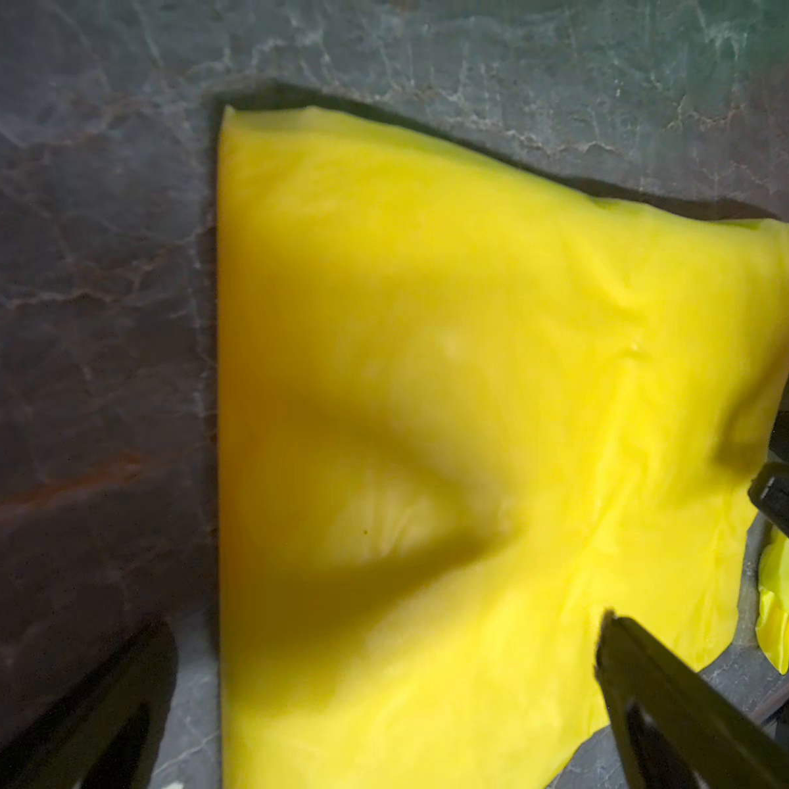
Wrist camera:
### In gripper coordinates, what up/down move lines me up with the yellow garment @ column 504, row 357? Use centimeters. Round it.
4cm up

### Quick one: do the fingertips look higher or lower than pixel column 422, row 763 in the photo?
higher

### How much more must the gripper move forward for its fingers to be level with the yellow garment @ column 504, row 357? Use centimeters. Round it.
around 4cm

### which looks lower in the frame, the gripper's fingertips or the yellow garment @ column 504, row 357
the gripper's fingertips

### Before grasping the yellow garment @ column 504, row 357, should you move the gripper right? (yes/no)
yes

